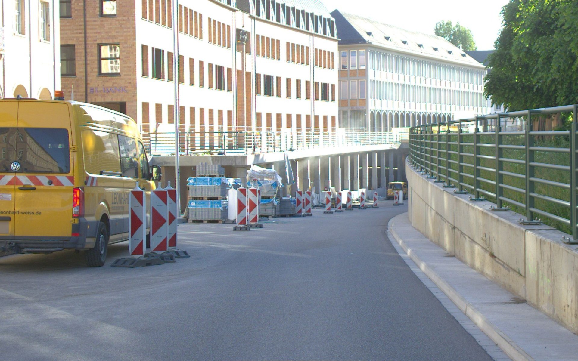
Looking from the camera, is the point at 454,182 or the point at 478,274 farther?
the point at 454,182

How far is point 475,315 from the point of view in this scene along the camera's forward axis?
10.4 m

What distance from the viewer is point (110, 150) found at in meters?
16.4

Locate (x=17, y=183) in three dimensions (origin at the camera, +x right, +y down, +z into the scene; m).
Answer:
(-3.87, 0.10, 14.79)

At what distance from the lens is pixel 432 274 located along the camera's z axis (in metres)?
14.9

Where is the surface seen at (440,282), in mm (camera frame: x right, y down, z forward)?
(2078, 1418, 13997)

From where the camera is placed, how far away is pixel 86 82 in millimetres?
67192

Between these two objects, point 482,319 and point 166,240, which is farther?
point 166,240

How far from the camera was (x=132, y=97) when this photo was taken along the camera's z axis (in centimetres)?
6658

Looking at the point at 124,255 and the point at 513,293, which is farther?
the point at 124,255

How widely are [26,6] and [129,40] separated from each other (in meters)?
16.5

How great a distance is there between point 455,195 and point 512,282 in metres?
6.00

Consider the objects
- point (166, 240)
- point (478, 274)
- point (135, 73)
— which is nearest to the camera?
point (478, 274)

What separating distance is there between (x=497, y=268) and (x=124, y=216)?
6.37 m

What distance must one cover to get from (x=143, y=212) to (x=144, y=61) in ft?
168

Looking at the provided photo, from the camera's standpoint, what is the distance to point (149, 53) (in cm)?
6696

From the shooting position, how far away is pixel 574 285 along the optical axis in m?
8.82

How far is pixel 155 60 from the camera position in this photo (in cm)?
6901

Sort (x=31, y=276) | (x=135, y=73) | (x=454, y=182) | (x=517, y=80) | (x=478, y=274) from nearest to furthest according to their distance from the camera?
(x=478, y=274)
(x=31, y=276)
(x=454, y=182)
(x=517, y=80)
(x=135, y=73)

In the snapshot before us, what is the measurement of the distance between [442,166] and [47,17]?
3421 cm

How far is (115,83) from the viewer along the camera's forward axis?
6686 cm

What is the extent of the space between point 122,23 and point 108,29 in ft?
3.36

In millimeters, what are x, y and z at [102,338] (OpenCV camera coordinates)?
(-1624, 1412, 9057)
